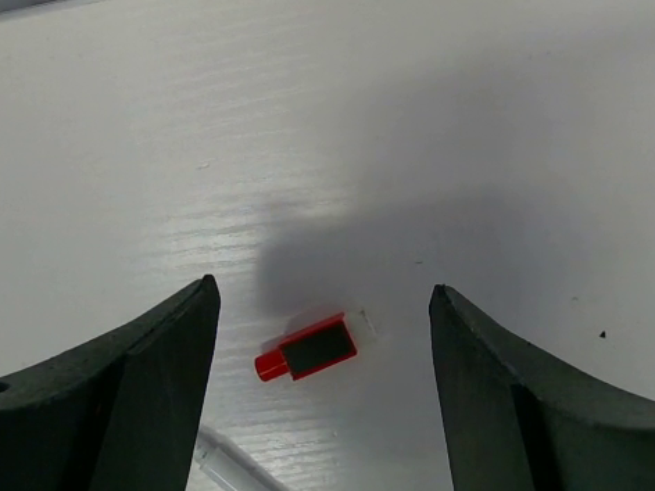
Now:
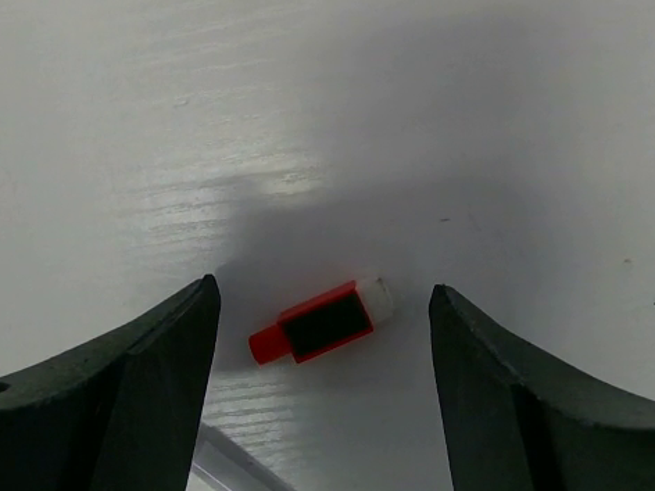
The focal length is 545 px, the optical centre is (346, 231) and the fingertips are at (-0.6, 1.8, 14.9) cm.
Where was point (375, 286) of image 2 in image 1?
[359, 317]
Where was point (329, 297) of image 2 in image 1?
[321, 325]
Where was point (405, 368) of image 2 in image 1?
[389, 384]
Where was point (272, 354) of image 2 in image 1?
[274, 373]
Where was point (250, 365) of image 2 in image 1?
[255, 382]
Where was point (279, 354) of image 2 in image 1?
[279, 373]
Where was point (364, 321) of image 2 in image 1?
[349, 346]
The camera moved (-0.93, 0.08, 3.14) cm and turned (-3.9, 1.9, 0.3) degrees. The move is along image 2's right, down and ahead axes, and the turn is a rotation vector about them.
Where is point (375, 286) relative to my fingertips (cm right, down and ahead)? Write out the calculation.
Same point in image 1: (359, 317)
Lens distortion: small
Without the rotation = (359, 317) rotated by (3.9, -1.9, -0.3) degrees = (341, 279)
Shift in x = 341 − 375 = -34 px
Pixels from centre = 341 − 346 = -5 px
Depth = (focal length × move right − pixels from centre × move ahead) / shift = (545 × (-0.93) − (-5) × 3.14) / (-34) = (-506.85 − (-15.7)) / (-34) = -491.15 / (-34) = 14.4 cm
Right of the camera = (x − centre x) × depth / focal length = (375 − 346) × 14.4 / 545 = 0.8 cm
Down from the camera = (y − centre y) × depth / focal length = (286 − 231) × 14.4 / 545 = 1.5 cm
Offset = (right, down, depth) − fingertips = (0.8, 1.5, 14.4) − (-0.6, 1.8, 14.9) = (1.4, -0.3, -0.5) cm
Between the fingers? yes
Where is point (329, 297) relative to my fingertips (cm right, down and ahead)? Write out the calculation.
Same point in image 1: (321, 325)
Lens distortion: small
Without the rotation = (321, 325) rotated by (3.9, -1.9, -0.3) degrees = (304, 288)
Shift in x = 304 − 329 = -25 px
Pixels from centre = 304 − 346 = -42 px
Depth = (focal length × move right − pixels from centre × move ahead) / shift = (545 × (-0.93) − (-42) × 3.14) / (-25) = (-506.85 − (-131.88)) / (-25) = -374.97 / (-25) = 15.0 cm
Right of the camera = (x − centre x) × depth / focal length = (329 − 346) × 15.0 / 545 = -0.5 cm
Down from the camera = (y − centre y) × depth / focal length = (297 − 231) × 15.0 / 545 = 1.8 cm
Offset = (right, down, depth) − fingertips = (-0.5, 1.8, 15.0) − (-0.6, 1.8, 14.9) = (0.1, 0.0, 0.1) cm
Between the fingers? yes
